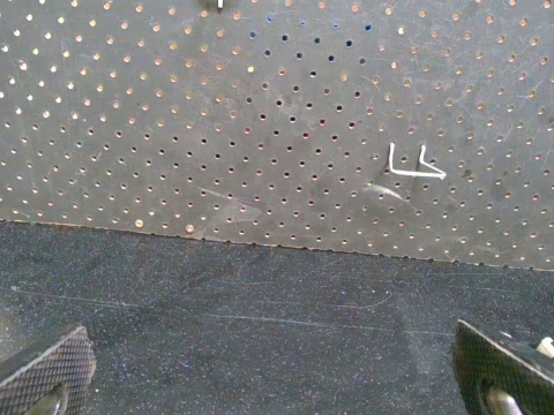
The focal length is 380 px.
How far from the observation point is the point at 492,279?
36.8 centimetres

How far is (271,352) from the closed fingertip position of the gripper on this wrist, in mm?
188

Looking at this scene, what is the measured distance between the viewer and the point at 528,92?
312 mm

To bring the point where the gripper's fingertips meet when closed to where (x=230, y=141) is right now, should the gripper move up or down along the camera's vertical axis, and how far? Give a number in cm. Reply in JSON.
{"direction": "up", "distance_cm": 9.5}

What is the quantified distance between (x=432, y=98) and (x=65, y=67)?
1.015 ft

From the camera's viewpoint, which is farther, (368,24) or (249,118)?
(249,118)

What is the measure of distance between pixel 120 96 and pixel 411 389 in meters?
0.322

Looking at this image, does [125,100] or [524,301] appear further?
[524,301]

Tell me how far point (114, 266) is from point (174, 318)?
0.086 metres

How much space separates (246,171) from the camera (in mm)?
346

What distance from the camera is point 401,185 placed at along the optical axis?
35.0 cm

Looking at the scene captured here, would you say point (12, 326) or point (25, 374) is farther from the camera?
point (12, 326)

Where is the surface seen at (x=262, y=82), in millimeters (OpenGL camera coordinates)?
(-12, 104, -312)

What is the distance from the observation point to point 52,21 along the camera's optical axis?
293 mm

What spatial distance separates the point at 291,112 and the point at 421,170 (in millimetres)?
130

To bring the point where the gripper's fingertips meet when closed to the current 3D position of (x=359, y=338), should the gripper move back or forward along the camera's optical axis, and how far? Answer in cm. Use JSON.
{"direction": "forward", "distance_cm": 19.3}

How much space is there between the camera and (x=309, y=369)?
261mm

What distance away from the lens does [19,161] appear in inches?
13.62

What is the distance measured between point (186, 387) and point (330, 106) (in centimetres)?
24.2

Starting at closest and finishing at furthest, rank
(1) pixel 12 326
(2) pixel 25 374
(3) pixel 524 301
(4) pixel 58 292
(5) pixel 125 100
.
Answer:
(2) pixel 25 374
(1) pixel 12 326
(4) pixel 58 292
(5) pixel 125 100
(3) pixel 524 301

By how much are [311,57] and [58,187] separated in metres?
0.268

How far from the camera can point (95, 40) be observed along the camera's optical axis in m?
0.299

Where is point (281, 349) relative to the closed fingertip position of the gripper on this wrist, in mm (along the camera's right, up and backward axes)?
(6, -68, -177)

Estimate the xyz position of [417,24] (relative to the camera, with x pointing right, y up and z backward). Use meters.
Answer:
(0.108, 0.141, -0.292)

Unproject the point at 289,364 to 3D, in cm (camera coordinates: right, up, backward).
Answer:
(0.8, -11.1, -26.3)

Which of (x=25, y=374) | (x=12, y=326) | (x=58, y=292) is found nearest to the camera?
(x=25, y=374)

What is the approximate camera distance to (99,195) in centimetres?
36.0
